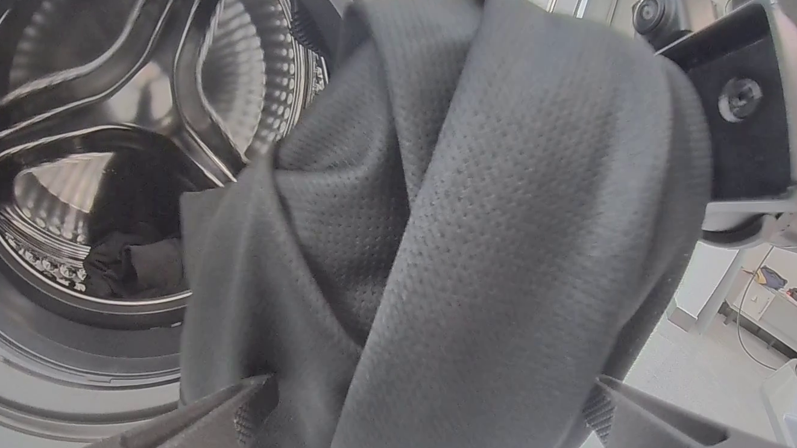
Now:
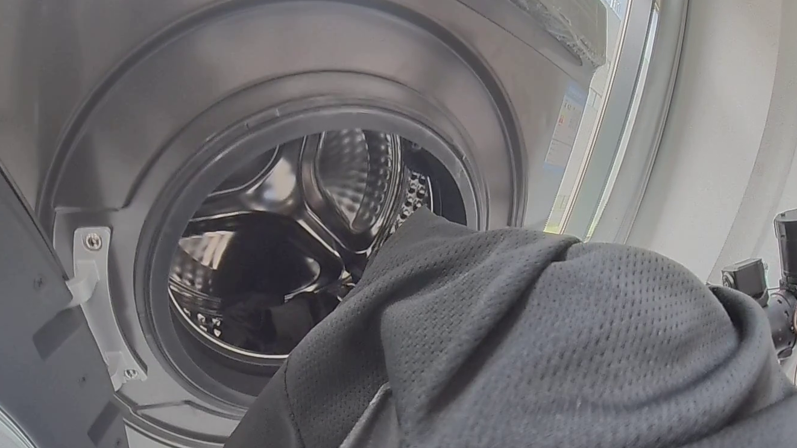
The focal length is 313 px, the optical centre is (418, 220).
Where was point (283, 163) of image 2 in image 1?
[155, 67]
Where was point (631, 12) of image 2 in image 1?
out of view
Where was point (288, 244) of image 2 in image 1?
[164, 174]
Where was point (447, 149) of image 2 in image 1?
out of view
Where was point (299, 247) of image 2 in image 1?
[178, 178]
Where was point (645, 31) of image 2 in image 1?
out of view
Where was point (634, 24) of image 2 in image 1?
out of view
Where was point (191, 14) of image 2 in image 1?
out of view
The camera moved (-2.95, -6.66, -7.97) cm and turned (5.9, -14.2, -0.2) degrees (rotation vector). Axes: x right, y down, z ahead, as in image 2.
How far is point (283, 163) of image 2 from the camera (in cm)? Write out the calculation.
Same point in image 1: (155, 67)
Lens distortion: too large to triangulate
Depth ≈ 45.8 cm
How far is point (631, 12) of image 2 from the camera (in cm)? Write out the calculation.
Same point in image 1: out of view, so can't triangulate
Depth ≈ 149.1 cm
